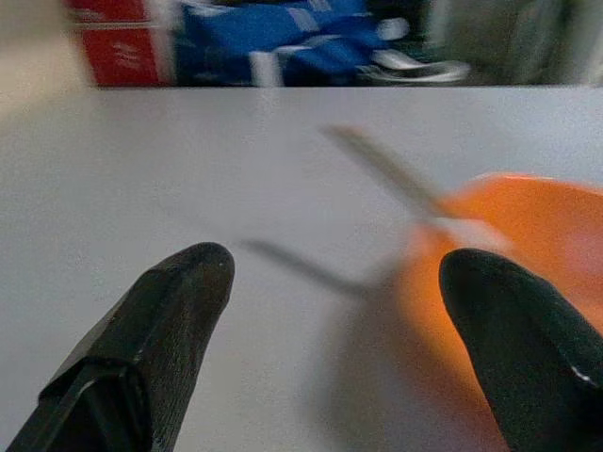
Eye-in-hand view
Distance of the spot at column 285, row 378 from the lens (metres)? 0.198 metres
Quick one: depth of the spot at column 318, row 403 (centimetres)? 18.6 centimetres
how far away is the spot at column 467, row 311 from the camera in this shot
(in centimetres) 8.8 centimetres
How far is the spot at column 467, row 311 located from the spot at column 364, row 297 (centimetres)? 16.2 centimetres
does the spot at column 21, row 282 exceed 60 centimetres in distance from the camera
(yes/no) no
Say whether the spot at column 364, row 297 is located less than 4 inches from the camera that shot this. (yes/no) no
